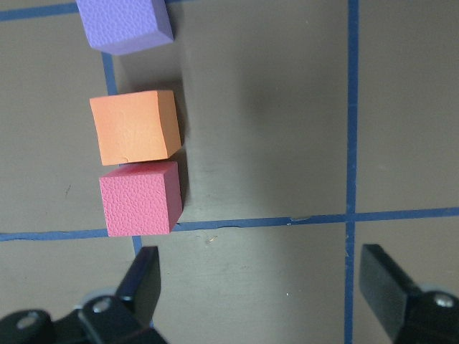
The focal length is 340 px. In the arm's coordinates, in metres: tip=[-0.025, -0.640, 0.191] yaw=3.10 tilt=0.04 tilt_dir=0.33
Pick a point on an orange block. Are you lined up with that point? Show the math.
Orange block: pixel (136, 123)
Spot straight below the gripper: (257, 165)
Error right in the image ~ -0.105 m
Error up in the image ~ 0.050 m
Image right, in the arm's axes = (cos(yaw), sin(yaw)) = (cos(3.10), sin(3.10)) = (-0.999, 0.042)
Image up, in the arm's axes = (-sin(yaw), cos(yaw)) = (-0.042, -0.999)
Move = error right * image right + error up * image up = -0.105 * (-0.999, 0.042) + 0.050 * (-0.042, -0.999) = (0.103, -0.054) m
Target = tip + move = (-0.025, -0.640) + (0.103, -0.054) = (0.078, -0.694) m
Distance to move = sqrt(0.103**2 + (-0.054)**2) = 0.116 m
Lined up (within 0.02 m)? 0.116 >= 0.02, so no
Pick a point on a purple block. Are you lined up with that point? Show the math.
Purple block: pixel (120, 26)
Spot straight below the gripper: (257, 165)
Error right in the image ~ -0.109 m
Error up in the image ~ 0.128 m
Image right, in the arm's axes = (cos(yaw), sin(yaw)) = (cos(3.10), sin(3.10)) = (-0.999, 0.042)
Image up, in the arm's axes = (-sin(yaw), cos(yaw)) = (-0.042, -0.999)
Move = error right * image right + error up * image up = -0.109 * (-0.999, 0.042) + 0.128 * (-0.042, -0.999) = (0.104, -0.132) m
Target = tip + move = (-0.025, -0.640) + (0.104, -0.132) = (0.079, -0.772) m
Distance to move = sqrt(0.104**2 + (-0.132)**2) = 0.168 m
Lined up (within 0.02 m)? 0.168 >= 0.02, so no
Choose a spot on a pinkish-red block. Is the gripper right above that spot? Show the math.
Pinkish-red block: pixel (140, 193)
Spot straight below the gripper: (257, 165)
Error right in the image ~ -0.108 m
Error up in the image ~ -0.015 m
Image right, in the arm's axes = (cos(yaw), sin(yaw)) = (cos(3.10), sin(3.10)) = (-0.999, 0.042)
Image up, in the arm's axes = (-sin(yaw), cos(yaw)) = (-0.042, -0.999)
Move = error right * image right + error up * image up = -0.108 * (-0.999, 0.042) + (-0.015) * (-0.042, -0.999) = (0.109, 0.010) m
Target = tip + move = (-0.025, -0.640) + (0.109, 0.010) = (0.084, -0.630) m
Distance to move = sqrt(0.109**2 + 0.010**2) = 0.109 m
Lined up (within 0.02 m)? 0.109 >= 0.02, so no
